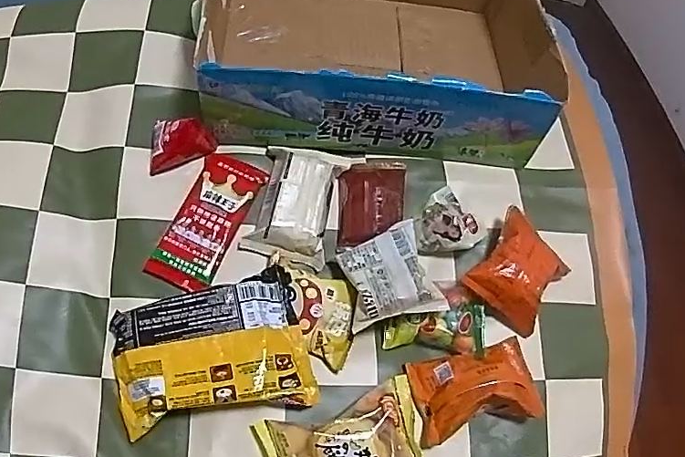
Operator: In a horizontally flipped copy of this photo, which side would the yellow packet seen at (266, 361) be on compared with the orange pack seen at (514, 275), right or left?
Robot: Right
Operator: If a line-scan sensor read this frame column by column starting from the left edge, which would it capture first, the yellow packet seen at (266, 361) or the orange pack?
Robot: The yellow packet
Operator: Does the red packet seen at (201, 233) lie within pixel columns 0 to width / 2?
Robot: Yes
